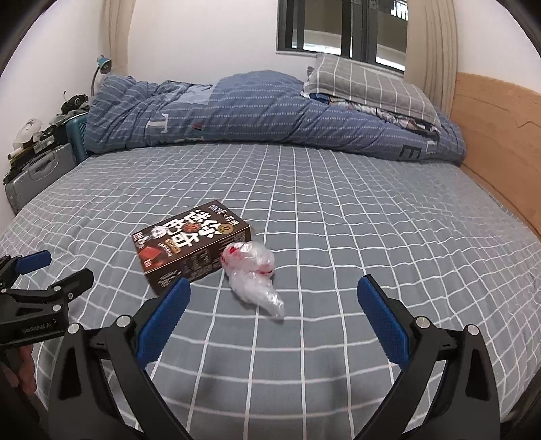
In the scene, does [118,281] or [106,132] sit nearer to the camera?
[118,281]

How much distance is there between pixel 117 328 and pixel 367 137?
0.86 metres

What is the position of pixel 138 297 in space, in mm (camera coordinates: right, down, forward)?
(-177, 99, 214)

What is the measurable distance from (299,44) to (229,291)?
1327 millimetres

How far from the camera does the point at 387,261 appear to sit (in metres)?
0.28

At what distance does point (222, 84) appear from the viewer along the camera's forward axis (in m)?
0.73

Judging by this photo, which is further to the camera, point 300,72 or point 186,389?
point 300,72

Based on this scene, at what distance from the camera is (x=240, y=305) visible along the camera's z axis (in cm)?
22.3

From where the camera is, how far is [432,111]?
645 mm

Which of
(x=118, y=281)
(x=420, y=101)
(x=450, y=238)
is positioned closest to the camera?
(x=118, y=281)

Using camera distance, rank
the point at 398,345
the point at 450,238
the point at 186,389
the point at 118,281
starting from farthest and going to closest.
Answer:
the point at 450,238, the point at 118,281, the point at 186,389, the point at 398,345

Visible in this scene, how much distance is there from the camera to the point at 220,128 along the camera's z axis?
728mm

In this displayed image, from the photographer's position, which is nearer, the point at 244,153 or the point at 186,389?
the point at 186,389

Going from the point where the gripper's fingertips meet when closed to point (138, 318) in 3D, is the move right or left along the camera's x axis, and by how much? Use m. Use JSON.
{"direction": "left", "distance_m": 0.059}

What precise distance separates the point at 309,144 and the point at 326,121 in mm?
117

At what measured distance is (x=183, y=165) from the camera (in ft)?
1.96

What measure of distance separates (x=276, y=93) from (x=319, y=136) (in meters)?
0.24

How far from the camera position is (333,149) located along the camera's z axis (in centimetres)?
77.4

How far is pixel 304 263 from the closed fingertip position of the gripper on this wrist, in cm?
15.5

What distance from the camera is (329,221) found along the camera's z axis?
0.37 metres

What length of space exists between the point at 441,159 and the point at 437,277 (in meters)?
0.88

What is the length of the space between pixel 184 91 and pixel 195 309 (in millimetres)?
961

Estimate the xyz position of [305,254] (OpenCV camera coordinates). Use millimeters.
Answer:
(43, 48, 294)

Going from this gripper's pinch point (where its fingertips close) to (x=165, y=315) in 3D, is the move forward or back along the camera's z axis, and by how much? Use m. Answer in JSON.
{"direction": "back", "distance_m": 0.050}

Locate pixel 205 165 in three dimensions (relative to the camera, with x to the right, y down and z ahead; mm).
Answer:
(-214, -170, 597)

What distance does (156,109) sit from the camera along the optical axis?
720 millimetres

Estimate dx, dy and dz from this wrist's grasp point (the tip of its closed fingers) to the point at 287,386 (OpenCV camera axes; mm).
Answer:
(10, 116, 19)
